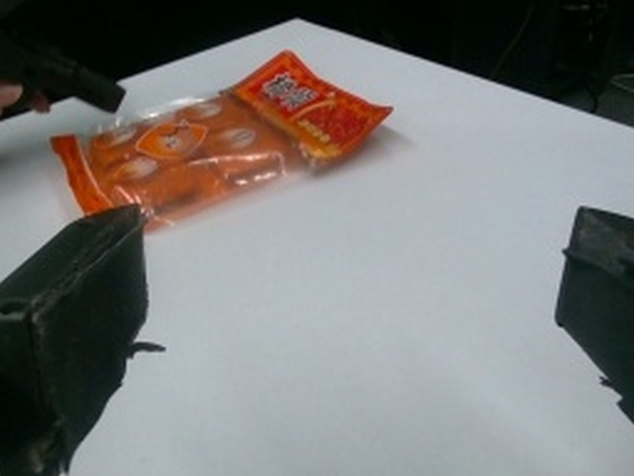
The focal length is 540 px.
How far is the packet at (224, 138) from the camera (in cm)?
46.7
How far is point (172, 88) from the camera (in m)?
0.582
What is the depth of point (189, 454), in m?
0.251
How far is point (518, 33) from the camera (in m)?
1.494
